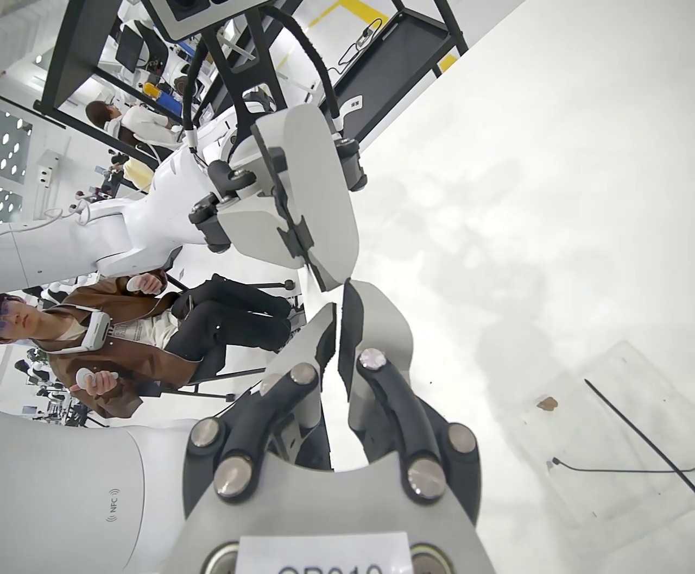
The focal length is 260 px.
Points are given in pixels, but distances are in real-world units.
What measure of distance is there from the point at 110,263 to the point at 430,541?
0.428 metres

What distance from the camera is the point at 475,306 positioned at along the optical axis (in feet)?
0.842

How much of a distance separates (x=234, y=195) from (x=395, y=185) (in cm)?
29.8

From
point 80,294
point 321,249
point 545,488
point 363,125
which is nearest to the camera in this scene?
point 321,249

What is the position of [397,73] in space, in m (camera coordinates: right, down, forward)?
(0.158, -0.601, 0.716)

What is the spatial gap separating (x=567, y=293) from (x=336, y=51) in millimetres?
2398

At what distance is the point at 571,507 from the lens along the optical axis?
0.564 feet

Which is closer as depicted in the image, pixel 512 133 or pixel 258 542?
pixel 258 542

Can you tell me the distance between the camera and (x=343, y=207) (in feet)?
0.330

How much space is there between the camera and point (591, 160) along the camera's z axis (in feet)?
0.721

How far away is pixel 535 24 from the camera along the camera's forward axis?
285mm

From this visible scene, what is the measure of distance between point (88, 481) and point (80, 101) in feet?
16.571

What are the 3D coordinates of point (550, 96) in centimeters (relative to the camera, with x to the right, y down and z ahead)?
(22.2, -20.0, 25.6)

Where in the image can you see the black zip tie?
[635, 429]

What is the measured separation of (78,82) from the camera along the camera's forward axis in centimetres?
62.5

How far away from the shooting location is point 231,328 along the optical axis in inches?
36.59

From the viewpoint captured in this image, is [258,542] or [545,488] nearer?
[258,542]

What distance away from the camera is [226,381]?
1.373 m

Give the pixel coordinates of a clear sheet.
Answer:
(625, 375)
